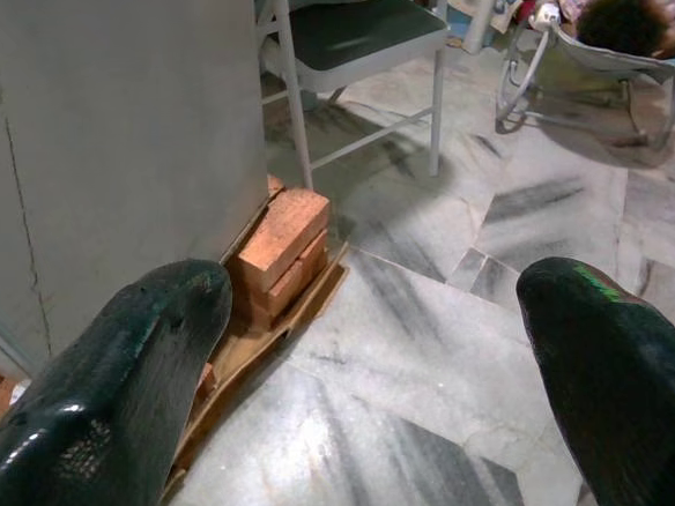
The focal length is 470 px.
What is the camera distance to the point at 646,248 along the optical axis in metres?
1.130

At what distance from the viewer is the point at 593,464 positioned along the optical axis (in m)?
0.079

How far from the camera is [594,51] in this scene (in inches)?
43.80

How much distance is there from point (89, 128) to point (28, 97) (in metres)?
0.064

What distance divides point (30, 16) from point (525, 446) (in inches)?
34.73

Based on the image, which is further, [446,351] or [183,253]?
[446,351]

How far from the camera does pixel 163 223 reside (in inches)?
21.47

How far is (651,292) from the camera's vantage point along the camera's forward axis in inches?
40.94

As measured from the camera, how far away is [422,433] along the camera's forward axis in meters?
0.814

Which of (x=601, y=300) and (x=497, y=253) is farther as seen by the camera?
(x=497, y=253)

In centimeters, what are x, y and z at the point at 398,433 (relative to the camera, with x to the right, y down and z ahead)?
(10.4, 31.1, 81.1)

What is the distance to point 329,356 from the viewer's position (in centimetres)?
89.0

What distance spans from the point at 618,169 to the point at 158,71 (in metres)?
1.307

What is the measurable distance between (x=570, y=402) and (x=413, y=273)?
3.130 ft

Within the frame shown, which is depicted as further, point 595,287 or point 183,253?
point 183,253

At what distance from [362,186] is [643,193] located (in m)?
0.764

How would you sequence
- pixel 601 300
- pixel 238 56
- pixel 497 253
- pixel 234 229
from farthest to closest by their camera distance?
1. pixel 497 253
2. pixel 234 229
3. pixel 238 56
4. pixel 601 300

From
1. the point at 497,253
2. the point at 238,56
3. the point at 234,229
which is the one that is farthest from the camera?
the point at 497,253

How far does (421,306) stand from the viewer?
3.194 feet

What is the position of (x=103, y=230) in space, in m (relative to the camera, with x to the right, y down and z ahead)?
(-0.232, -0.022, 0.460)

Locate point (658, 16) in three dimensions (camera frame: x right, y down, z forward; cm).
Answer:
(73.4, -54.1, 107.2)

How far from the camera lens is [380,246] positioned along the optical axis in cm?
107.4
